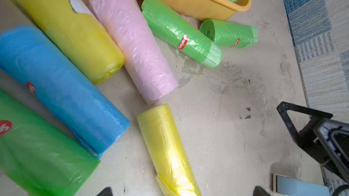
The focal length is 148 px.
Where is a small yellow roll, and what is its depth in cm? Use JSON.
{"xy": [169, 154], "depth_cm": 17.6}
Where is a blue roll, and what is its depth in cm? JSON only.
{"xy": [55, 84], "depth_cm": 12.7}
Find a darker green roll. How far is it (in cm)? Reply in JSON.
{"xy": [25, 150], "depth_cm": 11.1}
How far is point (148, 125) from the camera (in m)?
0.175
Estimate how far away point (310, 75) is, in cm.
56.1
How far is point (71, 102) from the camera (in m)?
0.131
